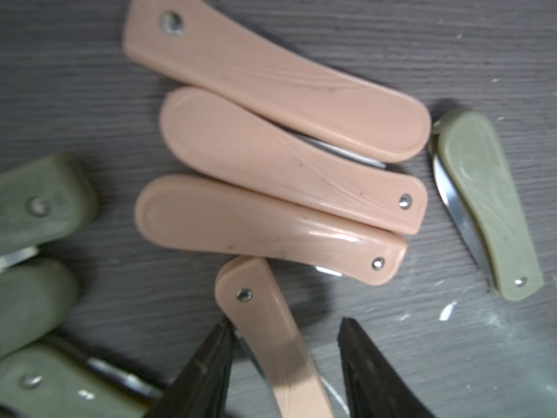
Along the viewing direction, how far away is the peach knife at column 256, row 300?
~85 millimeters
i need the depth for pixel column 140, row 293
~84 millimeters
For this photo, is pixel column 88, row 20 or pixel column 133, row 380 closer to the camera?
pixel column 88, row 20
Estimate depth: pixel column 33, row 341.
~78 millimeters
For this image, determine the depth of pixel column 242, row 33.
~65 millimeters
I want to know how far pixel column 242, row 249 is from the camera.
~80 millimeters
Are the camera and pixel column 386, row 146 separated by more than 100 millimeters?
no
